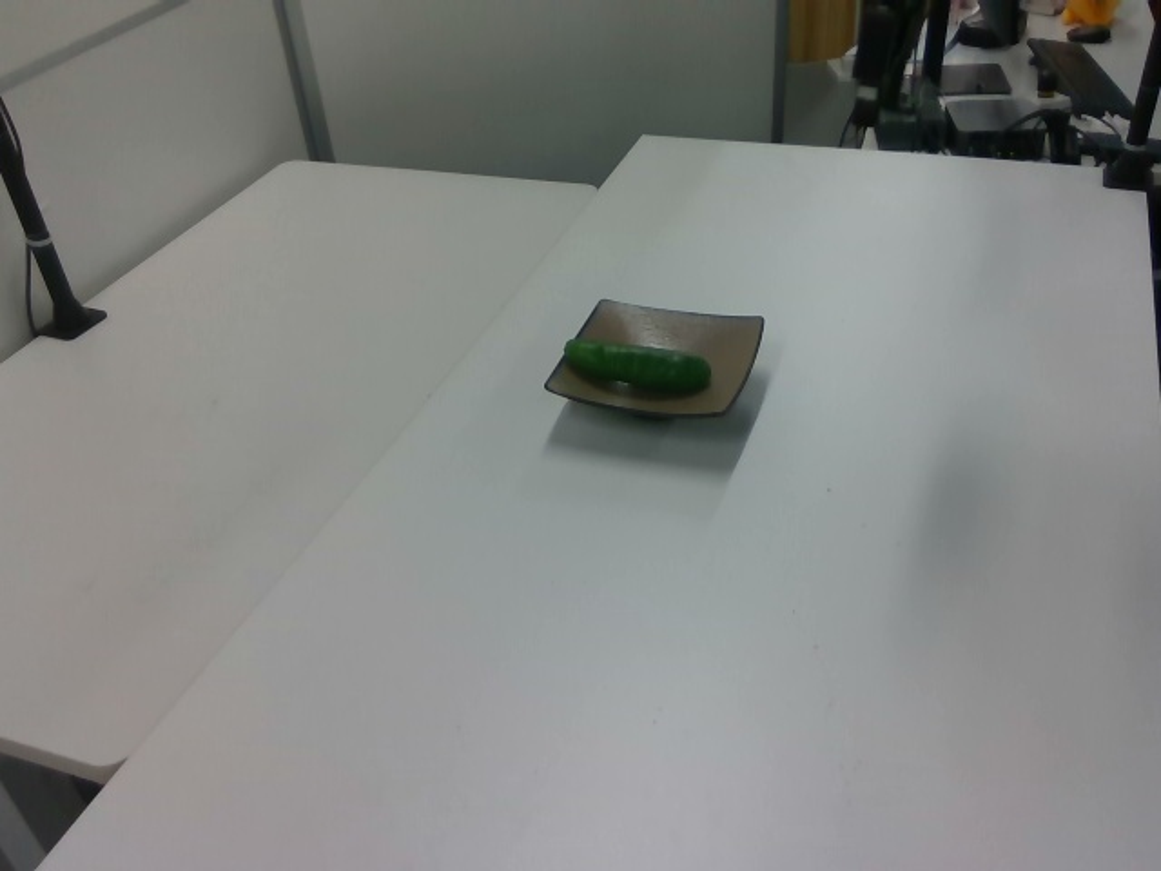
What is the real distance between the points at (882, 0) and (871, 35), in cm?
3.5
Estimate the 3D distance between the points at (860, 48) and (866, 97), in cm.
4.8
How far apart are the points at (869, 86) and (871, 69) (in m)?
0.023
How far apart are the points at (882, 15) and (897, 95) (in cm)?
14.6
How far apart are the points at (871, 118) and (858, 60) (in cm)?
6.0
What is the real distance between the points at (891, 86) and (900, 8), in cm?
11.9
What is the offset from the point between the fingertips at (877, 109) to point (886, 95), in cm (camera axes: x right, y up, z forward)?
1.7, 2.4, 3.3
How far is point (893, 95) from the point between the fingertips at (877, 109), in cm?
4.4
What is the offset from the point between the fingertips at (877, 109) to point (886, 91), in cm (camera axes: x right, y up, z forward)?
1.7, 2.7, 3.1
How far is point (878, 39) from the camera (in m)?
0.933
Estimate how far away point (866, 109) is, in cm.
98.2
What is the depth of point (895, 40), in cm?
97.0
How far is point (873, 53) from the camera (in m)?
0.968
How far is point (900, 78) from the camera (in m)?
1.051
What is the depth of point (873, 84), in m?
0.965
